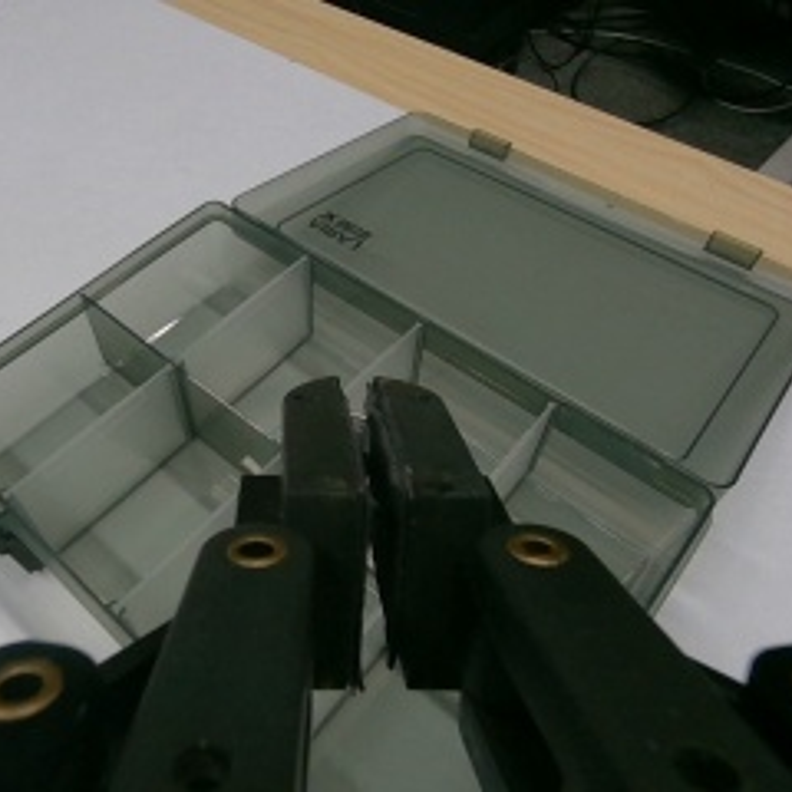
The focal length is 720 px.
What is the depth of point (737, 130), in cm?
144.2
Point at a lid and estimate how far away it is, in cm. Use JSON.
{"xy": [618, 305], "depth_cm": 27.9}
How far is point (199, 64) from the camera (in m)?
0.413
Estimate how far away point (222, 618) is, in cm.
6.1
